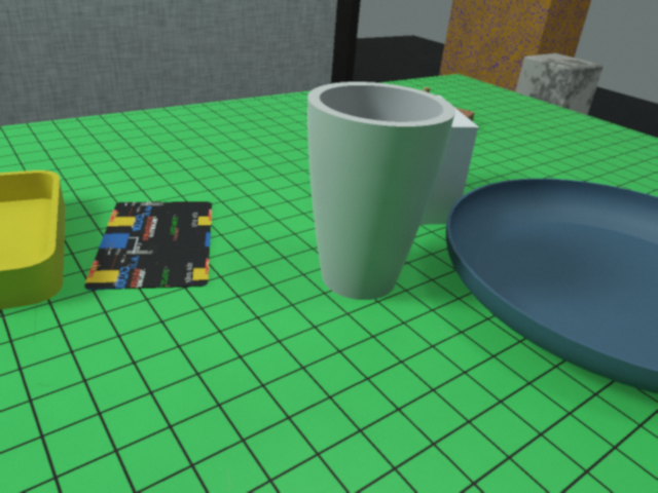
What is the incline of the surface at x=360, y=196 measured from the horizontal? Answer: 83°
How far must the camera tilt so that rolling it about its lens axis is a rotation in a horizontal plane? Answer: 59°
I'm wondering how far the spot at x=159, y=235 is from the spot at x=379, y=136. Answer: 0.142 m
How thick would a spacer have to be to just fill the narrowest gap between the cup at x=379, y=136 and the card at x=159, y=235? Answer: 0.053 m
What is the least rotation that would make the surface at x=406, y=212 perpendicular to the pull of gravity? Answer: 82°
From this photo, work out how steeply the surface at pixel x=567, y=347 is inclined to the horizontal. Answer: 82°
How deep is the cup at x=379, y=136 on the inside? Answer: 0.083 m
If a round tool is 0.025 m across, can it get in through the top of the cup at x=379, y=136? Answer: yes
